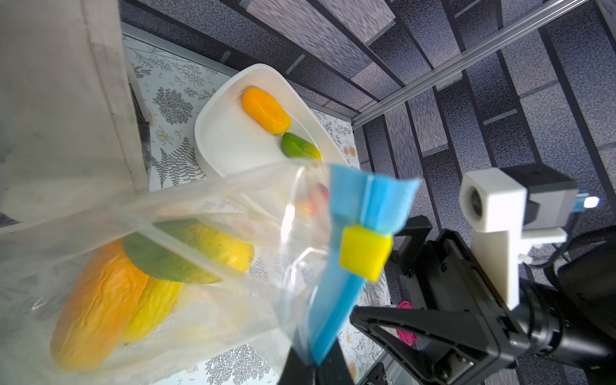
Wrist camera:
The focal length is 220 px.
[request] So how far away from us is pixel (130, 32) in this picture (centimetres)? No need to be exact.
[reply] Roughly 36cm from the viewpoint.
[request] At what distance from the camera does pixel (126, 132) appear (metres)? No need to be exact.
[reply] The depth is 0.17m.
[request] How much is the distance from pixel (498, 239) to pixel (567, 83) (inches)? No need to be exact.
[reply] That's roughly 26in.
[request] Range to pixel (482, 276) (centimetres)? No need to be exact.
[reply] About 16cm.
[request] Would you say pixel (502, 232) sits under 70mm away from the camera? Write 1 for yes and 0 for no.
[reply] 0
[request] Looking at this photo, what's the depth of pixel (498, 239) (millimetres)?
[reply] Estimated at 142mm.
